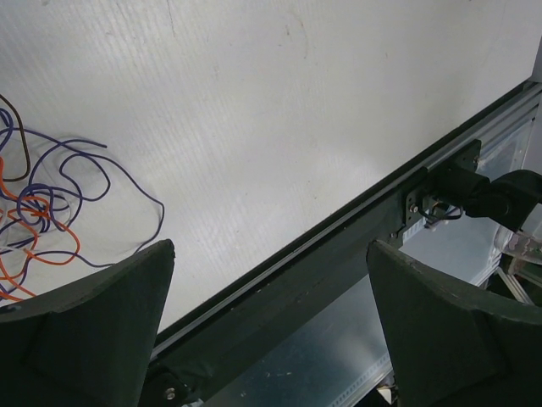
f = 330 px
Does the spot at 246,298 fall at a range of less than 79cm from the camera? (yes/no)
yes
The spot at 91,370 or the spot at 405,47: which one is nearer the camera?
the spot at 91,370
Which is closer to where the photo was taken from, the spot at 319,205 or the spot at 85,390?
the spot at 85,390
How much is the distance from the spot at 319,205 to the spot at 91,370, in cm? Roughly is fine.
36cm
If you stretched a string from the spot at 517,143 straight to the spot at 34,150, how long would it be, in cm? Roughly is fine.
82cm
